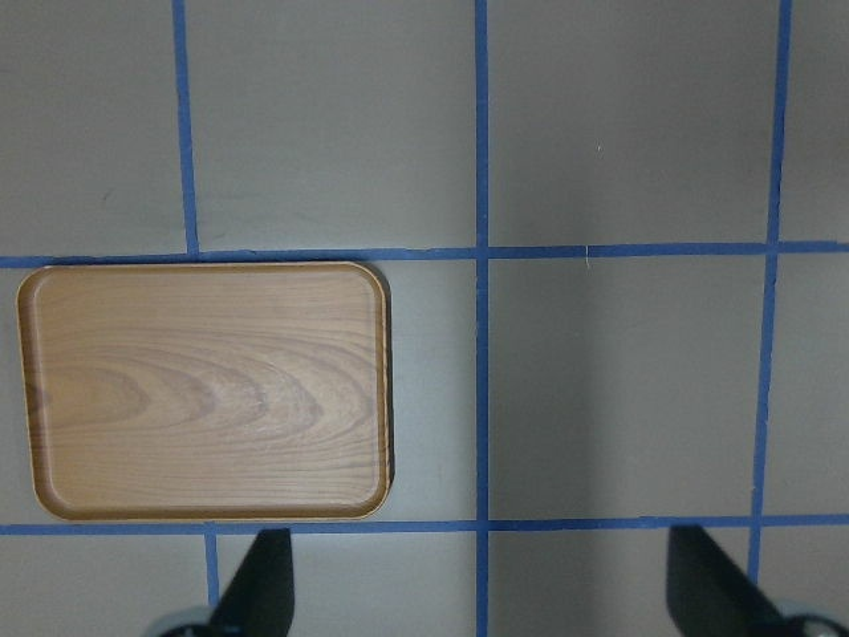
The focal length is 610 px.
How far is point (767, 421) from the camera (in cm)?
53.0
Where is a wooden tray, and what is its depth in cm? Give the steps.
Position in the image: (206, 390)
Opposite edges: (25, 395), (391, 390)
Apparent size = √((391 - 25)² + (395 - 390)²) = 366 px
Real size ≈ 31.6 cm
Distance from the camera = focal length · real size / apparent size = 610 · 31.6 / 366 = 52.7 cm
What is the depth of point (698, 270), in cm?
51.4
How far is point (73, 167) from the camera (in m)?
0.506
